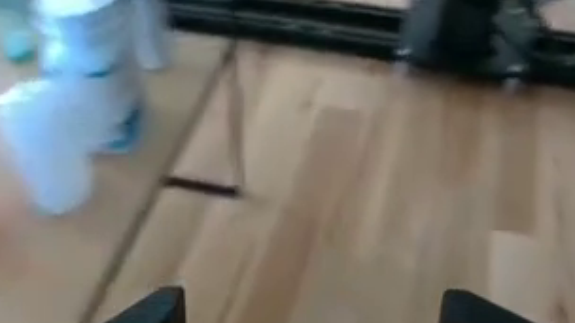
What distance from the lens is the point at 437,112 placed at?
590mm

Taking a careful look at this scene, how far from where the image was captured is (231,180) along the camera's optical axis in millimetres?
526

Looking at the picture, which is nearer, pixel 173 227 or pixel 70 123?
pixel 70 123

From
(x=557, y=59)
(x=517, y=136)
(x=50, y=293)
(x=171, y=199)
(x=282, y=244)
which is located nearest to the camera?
(x=50, y=293)

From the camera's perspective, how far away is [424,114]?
588mm

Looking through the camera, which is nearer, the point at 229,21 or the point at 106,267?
the point at 106,267

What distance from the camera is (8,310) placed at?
0.263 m

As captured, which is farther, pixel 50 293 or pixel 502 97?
pixel 502 97

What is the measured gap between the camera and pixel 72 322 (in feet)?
0.848

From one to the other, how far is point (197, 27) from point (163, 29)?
31.4 cm

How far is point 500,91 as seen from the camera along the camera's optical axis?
2.005ft

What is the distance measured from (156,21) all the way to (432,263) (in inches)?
10.37

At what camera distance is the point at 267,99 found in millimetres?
606

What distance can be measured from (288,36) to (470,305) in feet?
1.939

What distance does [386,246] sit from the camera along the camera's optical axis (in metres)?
0.475

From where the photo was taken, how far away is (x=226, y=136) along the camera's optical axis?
0.564 m

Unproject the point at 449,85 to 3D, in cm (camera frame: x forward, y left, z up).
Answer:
(61.9, -15.9, 7.4)

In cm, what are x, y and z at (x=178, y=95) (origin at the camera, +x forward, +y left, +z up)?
(37.1, 6.6, 3.9)

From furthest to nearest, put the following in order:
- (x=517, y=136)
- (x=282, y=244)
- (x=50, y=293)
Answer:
(x=517, y=136), (x=282, y=244), (x=50, y=293)

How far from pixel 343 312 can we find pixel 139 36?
23.2cm

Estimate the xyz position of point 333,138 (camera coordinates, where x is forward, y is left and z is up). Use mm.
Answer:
(564, -42, 20)

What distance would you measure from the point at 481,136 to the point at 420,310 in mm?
202
